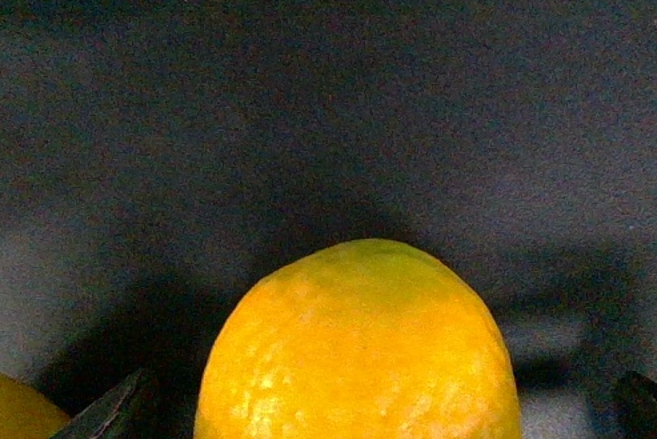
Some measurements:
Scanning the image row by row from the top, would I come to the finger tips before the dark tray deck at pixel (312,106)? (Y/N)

N

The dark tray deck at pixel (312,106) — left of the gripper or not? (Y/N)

Y

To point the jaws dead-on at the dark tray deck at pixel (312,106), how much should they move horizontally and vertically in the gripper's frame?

14 millimetres left, 42 millimetres up

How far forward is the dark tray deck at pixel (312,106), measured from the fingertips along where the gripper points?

~46 millimetres

